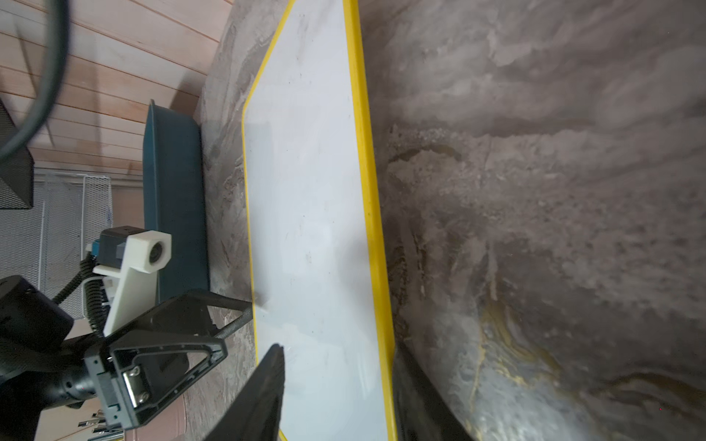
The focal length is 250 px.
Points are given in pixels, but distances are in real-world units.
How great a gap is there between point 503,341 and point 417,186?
72 mm

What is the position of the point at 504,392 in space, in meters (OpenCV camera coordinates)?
(0.067, 0.066, 0.099)

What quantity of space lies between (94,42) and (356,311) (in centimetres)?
53.0

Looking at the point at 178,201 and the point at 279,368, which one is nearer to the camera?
the point at 279,368

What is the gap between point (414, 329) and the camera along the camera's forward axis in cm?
12.9

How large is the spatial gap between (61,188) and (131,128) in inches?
10.64

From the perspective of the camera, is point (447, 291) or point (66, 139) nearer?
point (447, 291)

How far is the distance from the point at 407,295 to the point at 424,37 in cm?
12.1

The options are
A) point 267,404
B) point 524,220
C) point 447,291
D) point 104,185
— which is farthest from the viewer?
point 104,185

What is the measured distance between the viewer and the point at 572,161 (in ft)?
0.27

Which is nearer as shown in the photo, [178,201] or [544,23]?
[544,23]

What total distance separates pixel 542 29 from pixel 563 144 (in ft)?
0.12

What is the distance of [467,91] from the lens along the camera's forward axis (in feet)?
0.35

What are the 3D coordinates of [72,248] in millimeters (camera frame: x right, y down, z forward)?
(-649, 71, 600)

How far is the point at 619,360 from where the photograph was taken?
7.6 centimetres

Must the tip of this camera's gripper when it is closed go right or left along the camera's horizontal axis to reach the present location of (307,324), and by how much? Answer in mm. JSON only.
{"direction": "left", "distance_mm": 22}

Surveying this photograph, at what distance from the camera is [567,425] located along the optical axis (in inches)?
3.35

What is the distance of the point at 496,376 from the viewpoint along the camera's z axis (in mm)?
101

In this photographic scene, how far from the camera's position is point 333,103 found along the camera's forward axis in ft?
0.43

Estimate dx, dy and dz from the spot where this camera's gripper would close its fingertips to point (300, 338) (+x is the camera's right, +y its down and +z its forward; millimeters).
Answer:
(-27, 29, 78)

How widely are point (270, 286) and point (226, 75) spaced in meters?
0.28

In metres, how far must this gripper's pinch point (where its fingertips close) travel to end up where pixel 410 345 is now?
0.05

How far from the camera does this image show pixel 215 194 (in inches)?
15.61

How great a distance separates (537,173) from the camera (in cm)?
8.9

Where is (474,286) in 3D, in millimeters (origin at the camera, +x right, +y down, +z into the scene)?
(59, 28, 106)

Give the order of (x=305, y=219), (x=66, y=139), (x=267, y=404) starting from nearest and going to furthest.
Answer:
(x=267, y=404) → (x=305, y=219) → (x=66, y=139)

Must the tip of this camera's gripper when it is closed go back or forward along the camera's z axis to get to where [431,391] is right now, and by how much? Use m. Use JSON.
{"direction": "back", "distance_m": 0.026}
